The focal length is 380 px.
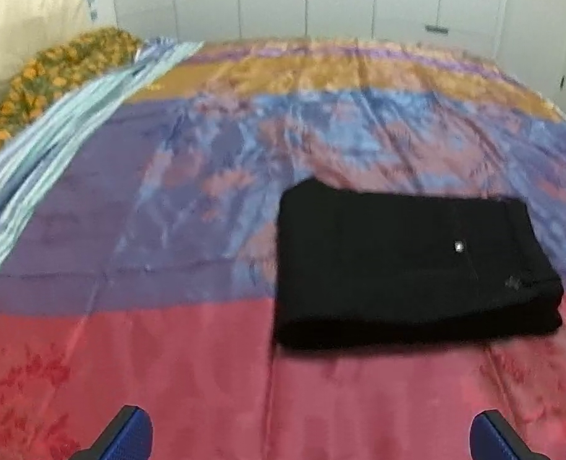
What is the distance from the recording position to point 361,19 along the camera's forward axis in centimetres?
192.9

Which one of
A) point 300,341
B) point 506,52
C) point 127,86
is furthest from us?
point 506,52

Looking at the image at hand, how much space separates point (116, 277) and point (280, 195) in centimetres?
24.3

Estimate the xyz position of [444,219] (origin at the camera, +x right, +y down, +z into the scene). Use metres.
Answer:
(0.191, -0.018, 0.426)

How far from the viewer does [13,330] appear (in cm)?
35.2

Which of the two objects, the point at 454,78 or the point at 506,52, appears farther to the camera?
the point at 506,52

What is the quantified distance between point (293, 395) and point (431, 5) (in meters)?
2.278

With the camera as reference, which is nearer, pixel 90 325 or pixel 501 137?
pixel 90 325

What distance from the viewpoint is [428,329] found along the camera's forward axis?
31.2cm

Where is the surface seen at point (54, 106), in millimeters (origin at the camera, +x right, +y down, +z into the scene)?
(-555, -328, 778)

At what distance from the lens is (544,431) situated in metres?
0.232

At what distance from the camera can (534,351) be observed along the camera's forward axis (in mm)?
299

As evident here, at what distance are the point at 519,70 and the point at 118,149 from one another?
2803 millimetres

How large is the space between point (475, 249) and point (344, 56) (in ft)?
3.260

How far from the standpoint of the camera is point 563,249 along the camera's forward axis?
417 mm

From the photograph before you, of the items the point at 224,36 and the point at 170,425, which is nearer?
the point at 170,425

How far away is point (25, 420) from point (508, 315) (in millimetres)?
474

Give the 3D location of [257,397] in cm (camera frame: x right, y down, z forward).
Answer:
(-2.3, 13.6, 29.0)

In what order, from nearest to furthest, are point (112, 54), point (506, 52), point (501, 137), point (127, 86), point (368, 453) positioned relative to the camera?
point (368, 453) → point (501, 137) → point (127, 86) → point (112, 54) → point (506, 52)

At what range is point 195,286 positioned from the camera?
40.4 centimetres

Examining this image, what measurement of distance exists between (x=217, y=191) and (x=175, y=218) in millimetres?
76

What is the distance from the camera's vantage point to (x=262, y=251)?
1.454ft

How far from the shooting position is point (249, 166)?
0.591m
